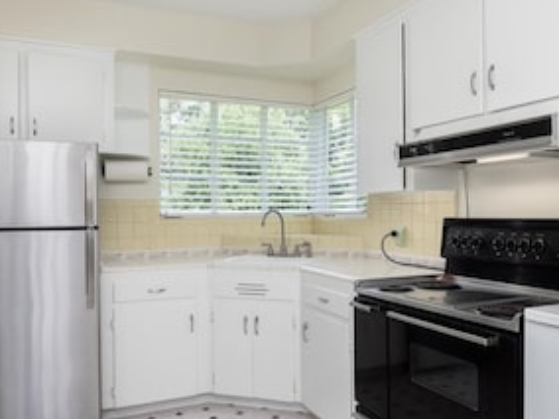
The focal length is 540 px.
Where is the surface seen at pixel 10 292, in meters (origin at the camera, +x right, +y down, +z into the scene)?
(-1.44, 0.45, 3.01)

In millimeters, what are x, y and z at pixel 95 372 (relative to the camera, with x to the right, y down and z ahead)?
(-1046, 940, 3178)

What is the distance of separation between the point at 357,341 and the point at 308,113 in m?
2.38

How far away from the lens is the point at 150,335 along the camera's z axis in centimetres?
342

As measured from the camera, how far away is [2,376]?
3.00m

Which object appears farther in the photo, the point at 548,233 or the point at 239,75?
the point at 239,75

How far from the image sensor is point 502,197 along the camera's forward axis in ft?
8.30

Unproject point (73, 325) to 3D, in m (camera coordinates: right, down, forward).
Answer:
(-1.15, 0.66, 3.13)

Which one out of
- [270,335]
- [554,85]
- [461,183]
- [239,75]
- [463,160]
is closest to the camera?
[554,85]

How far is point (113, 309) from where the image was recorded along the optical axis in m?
3.33

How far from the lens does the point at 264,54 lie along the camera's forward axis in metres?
3.98

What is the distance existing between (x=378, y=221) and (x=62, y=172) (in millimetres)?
1957

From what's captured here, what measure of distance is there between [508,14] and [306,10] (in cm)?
185

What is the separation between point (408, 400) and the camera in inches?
88.5

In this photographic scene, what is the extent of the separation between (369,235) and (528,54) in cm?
187

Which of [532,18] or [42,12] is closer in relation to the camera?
[532,18]

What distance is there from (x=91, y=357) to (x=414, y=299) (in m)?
1.96

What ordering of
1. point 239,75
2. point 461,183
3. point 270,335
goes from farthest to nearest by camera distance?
point 239,75 > point 270,335 > point 461,183

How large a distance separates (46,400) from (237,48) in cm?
258

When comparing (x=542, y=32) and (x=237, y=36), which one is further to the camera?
(x=237, y=36)

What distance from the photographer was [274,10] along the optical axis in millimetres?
3682

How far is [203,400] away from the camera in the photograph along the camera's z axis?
3.58 meters

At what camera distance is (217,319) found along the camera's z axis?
3533 millimetres
